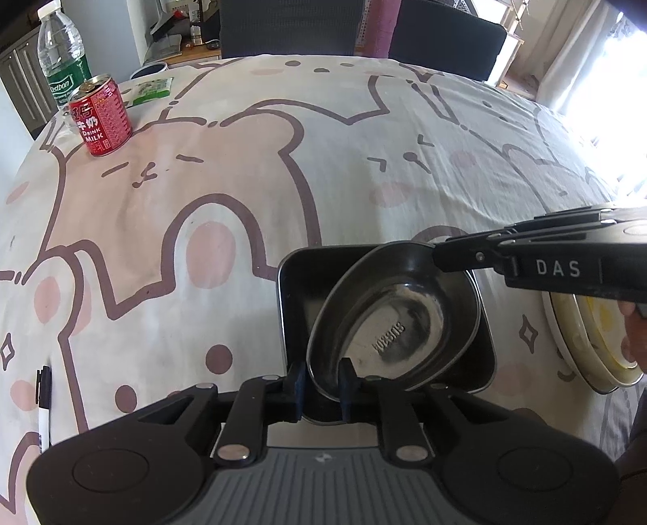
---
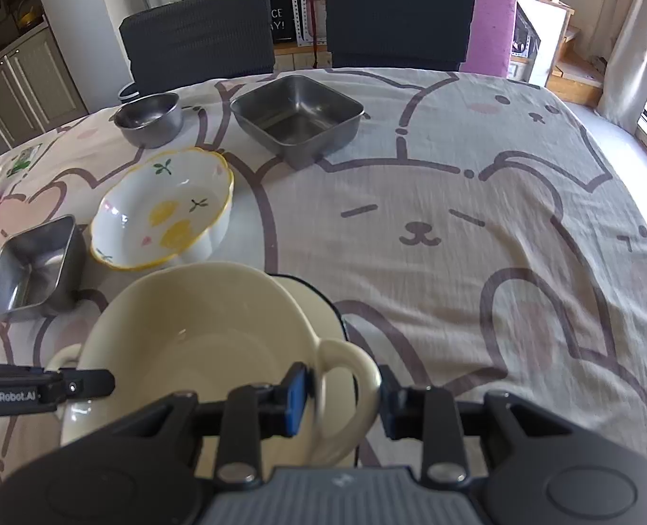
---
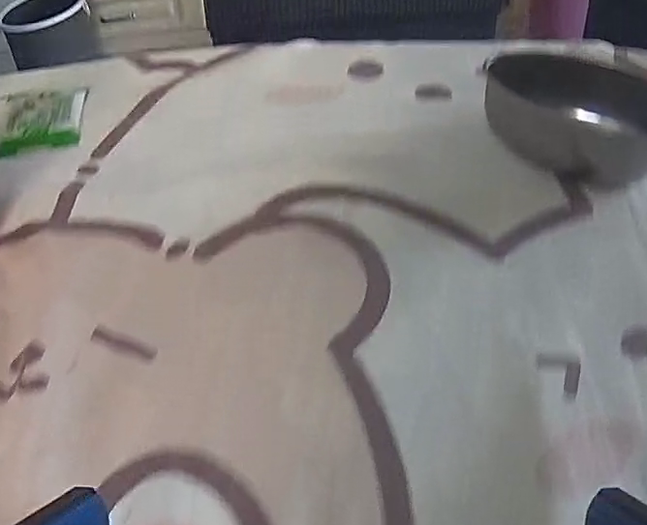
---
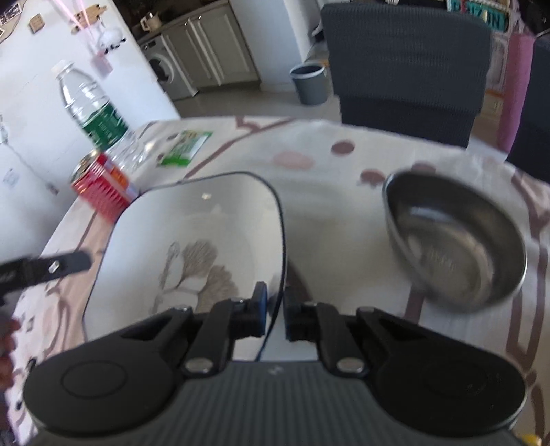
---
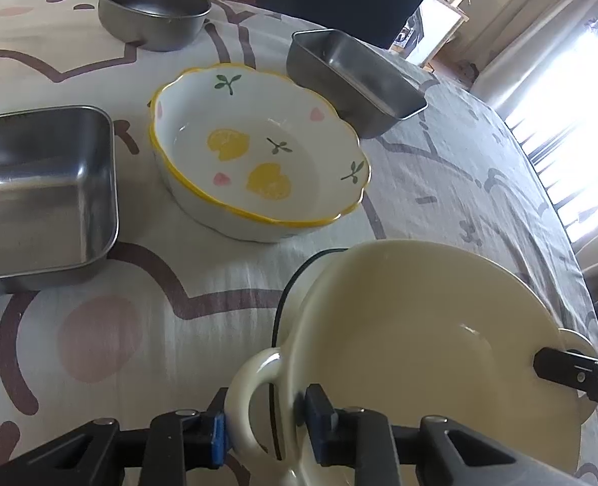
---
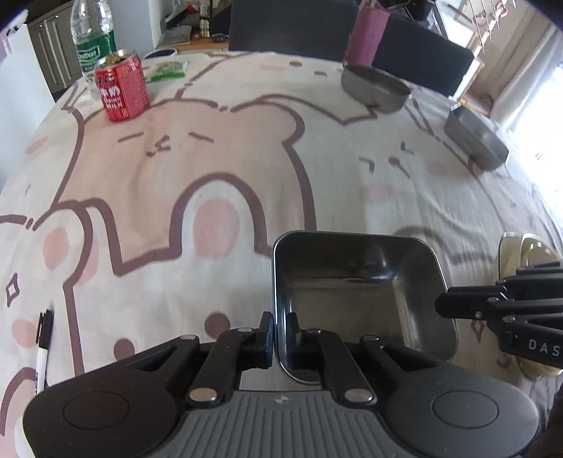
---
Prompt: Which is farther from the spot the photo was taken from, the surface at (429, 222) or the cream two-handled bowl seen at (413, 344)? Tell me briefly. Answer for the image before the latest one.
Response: The surface at (429, 222), by depth.

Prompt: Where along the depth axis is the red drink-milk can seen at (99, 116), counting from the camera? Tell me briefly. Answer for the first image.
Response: That's 21.6 cm.

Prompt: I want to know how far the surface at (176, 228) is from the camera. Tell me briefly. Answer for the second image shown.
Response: Roughly 31.8 cm from the viewpoint.

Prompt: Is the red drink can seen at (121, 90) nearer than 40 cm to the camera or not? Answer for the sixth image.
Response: Yes

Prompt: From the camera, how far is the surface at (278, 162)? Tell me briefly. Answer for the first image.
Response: Around 27.2 cm.

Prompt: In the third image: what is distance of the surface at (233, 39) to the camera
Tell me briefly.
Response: It's roughly 84.4 cm from the lens.

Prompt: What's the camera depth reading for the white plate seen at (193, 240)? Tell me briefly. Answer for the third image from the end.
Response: I'd estimate 18.4 cm.

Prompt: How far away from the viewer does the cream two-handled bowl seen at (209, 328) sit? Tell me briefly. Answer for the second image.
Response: About 19.2 cm.

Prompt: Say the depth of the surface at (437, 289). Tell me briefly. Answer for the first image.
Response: 18.2 cm.

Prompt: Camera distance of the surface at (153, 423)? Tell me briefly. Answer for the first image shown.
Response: 6.6 cm or so.

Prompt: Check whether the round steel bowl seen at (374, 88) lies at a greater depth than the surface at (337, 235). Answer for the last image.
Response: Yes

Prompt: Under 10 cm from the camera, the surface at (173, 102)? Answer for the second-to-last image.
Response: No

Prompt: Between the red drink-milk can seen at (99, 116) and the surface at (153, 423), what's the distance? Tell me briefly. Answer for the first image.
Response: Around 33.9 cm.

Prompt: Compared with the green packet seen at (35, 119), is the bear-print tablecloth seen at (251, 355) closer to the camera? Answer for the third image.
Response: Yes

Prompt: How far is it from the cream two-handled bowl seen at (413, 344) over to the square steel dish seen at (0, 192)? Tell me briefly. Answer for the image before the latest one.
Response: approx 26.1 cm

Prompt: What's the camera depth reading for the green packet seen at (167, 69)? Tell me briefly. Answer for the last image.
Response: Roughly 32.5 cm.

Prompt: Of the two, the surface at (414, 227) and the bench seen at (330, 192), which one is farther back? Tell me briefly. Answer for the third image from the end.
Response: Probably the bench seen at (330, 192).

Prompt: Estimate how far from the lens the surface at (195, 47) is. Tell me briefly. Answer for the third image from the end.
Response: 178.5 cm.

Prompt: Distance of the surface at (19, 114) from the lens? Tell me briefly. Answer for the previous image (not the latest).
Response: Its depth is about 15.7 cm.

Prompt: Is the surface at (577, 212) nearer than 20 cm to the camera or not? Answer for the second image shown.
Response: No

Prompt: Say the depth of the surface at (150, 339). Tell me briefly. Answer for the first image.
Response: About 19.4 cm from the camera.

